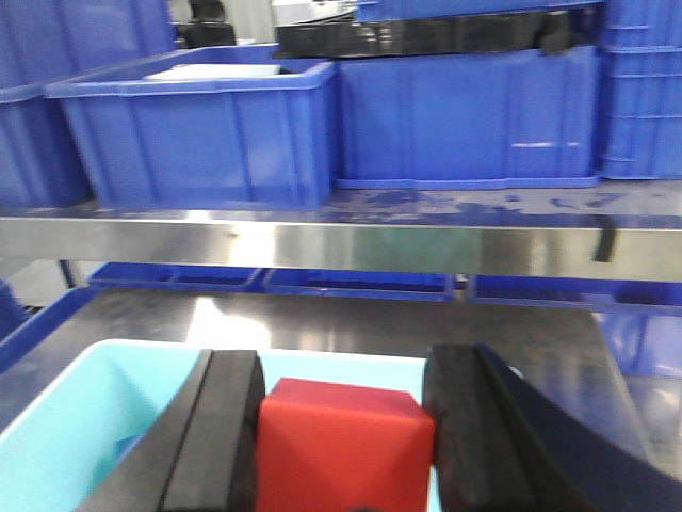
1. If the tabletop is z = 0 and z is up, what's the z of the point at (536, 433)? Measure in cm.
28 cm.
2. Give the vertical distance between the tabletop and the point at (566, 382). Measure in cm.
0 cm.
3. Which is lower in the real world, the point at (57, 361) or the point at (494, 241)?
The point at (57, 361).
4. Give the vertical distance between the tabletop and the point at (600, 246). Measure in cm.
8 cm.
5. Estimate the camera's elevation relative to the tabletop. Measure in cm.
34 cm.
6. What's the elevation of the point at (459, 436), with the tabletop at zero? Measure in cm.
28 cm.
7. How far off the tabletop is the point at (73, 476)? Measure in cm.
4 cm.
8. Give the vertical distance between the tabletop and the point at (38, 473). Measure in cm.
7 cm.
